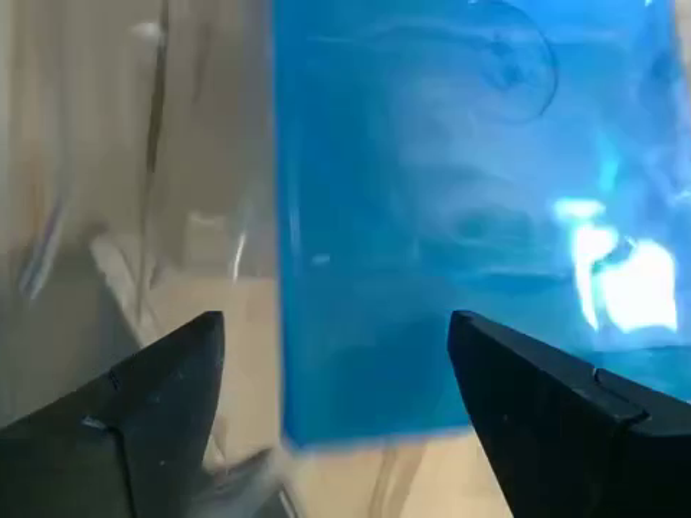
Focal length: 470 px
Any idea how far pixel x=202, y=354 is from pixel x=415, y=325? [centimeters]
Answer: 7 centimeters
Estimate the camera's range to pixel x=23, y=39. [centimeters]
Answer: Pixel x=23, y=39 sits about 13 centimeters away.
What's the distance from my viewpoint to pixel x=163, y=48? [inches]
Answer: It's roughly 6 inches from the lens.
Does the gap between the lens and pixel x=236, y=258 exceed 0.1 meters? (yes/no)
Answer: Yes
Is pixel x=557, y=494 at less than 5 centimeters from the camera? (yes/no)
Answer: No
